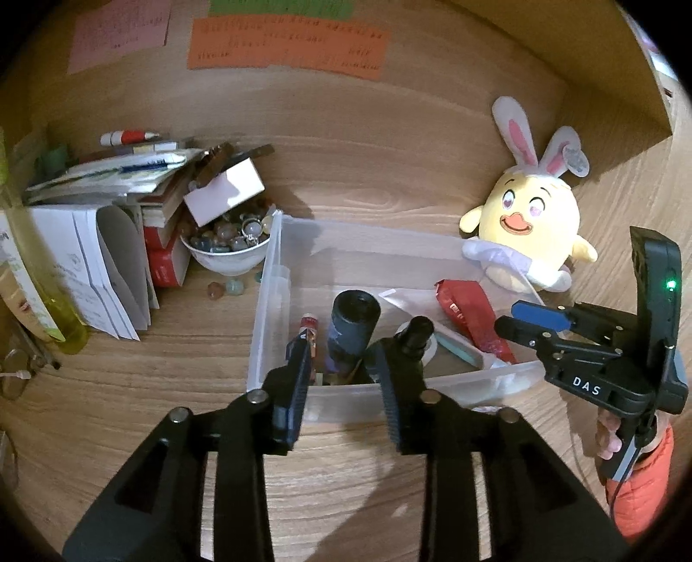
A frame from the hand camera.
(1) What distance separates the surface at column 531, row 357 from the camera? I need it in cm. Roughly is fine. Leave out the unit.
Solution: 21
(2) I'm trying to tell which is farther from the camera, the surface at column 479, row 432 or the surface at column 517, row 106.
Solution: surface at column 517, row 106
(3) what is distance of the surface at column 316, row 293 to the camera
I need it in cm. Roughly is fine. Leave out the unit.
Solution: 27
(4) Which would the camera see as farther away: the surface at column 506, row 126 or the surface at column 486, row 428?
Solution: surface at column 506, row 126
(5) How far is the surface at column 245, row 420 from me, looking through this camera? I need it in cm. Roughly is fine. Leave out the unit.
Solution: 7
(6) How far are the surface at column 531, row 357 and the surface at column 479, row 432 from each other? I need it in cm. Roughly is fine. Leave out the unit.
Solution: 21
